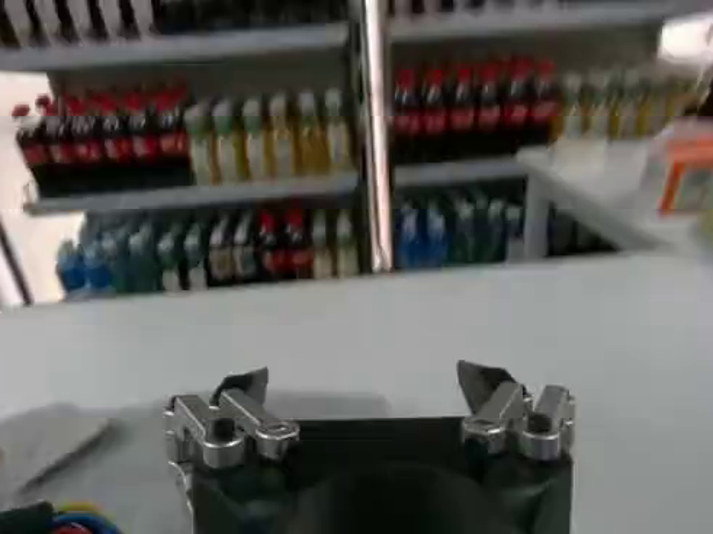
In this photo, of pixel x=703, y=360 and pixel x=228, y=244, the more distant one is pixel x=228, y=244.
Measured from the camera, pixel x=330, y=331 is 415 millimeters away.
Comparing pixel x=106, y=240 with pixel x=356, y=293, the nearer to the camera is pixel x=356, y=293.
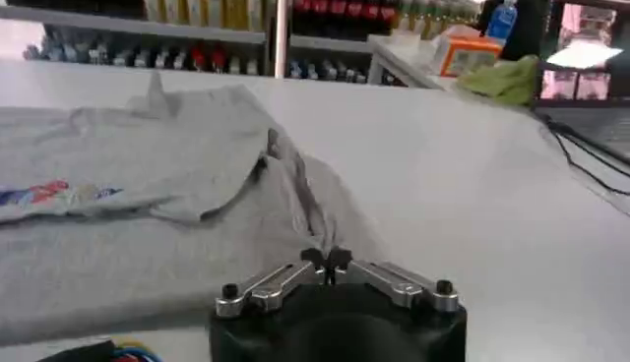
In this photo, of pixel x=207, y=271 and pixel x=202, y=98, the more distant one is pixel x=202, y=98.
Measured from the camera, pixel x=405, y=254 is 299 millimeters away.
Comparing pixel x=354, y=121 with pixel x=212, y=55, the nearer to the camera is pixel x=354, y=121.
